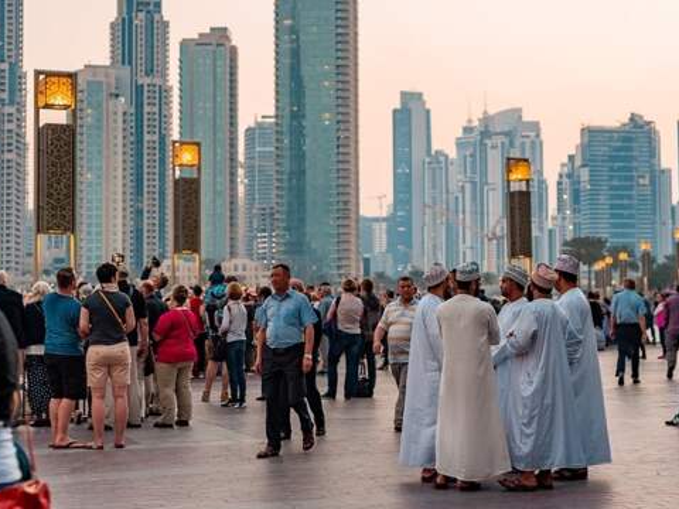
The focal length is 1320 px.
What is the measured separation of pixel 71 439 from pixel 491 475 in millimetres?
5930

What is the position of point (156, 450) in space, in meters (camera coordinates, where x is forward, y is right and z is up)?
(13.45, -1.87, -2.00)

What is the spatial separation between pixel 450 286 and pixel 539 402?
7553 millimetres

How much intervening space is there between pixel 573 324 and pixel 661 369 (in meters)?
17.8

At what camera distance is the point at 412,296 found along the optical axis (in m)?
15.2

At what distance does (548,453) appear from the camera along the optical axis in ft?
34.3

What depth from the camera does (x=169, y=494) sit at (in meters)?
10.2

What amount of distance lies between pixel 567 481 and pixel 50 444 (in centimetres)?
573

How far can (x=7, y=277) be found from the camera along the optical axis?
14387mm

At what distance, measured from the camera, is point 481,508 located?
30.9 feet

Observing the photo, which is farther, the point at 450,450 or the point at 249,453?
the point at 249,453

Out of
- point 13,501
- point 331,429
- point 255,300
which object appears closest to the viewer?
point 13,501

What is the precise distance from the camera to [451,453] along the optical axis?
10.3 m

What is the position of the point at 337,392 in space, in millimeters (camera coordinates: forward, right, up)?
(22220, -36, -2330)

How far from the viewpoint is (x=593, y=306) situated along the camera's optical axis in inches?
1056

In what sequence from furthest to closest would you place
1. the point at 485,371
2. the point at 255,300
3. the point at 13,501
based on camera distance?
the point at 255,300
the point at 485,371
the point at 13,501

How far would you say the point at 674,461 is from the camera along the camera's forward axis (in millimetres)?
11884

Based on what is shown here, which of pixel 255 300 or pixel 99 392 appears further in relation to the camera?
pixel 255 300

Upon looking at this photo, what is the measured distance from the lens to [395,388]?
23118 millimetres

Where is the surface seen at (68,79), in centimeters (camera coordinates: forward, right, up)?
(2066, -425, 274)

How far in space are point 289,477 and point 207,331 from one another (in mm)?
10404

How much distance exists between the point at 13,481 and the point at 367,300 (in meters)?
18.1
